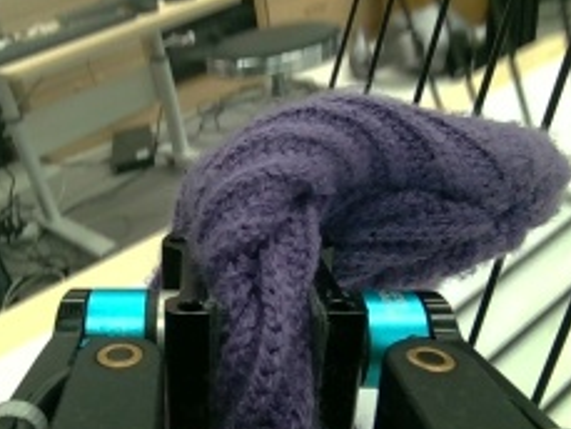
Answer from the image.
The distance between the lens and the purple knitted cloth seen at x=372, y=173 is 9.9 cm.
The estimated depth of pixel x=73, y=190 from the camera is 214.4 cm.
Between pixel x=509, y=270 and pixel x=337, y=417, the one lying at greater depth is pixel x=509, y=270.
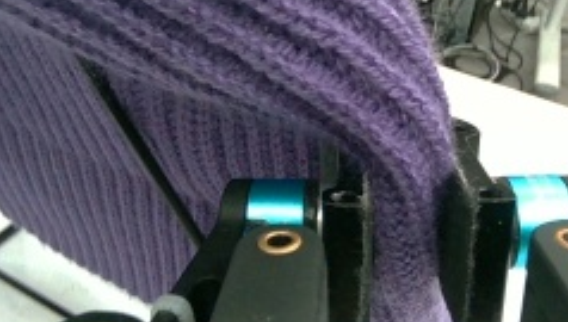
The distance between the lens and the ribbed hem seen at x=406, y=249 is 9.1 cm.
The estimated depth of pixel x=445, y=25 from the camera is 161.2 cm.
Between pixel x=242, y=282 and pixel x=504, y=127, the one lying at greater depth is pixel x=504, y=127.
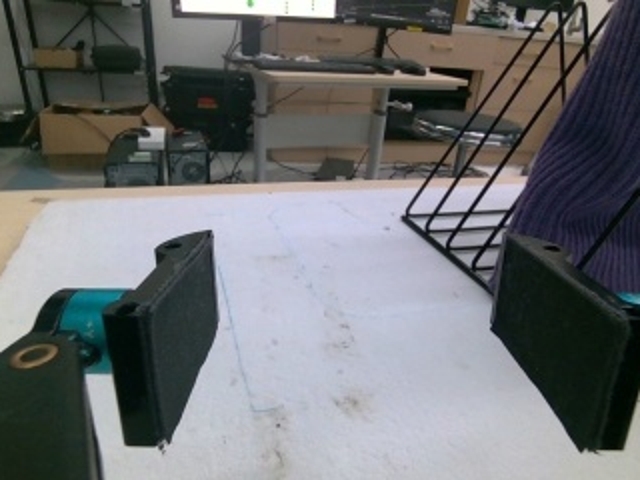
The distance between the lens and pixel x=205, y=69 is 266.2 cm.
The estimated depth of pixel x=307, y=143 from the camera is 197.9 cm.
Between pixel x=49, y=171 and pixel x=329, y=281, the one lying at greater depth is pixel x=49, y=171.
